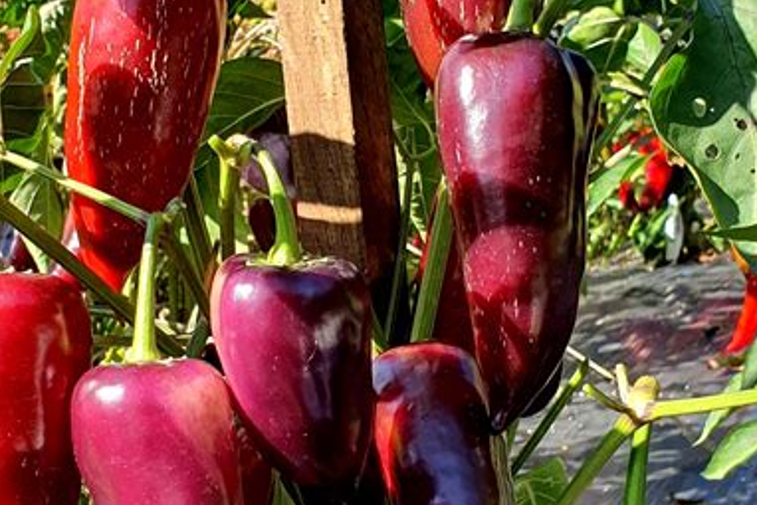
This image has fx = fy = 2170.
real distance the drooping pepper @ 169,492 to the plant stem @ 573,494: 13.6 centimetres
